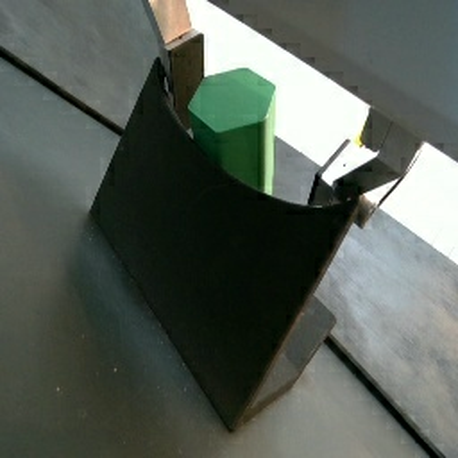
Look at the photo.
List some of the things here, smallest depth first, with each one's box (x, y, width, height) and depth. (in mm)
1. black bookend: [91, 59, 267, 370], 109 mm
2. green hexagonal prism: [188, 68, 88, 127], 122 mm

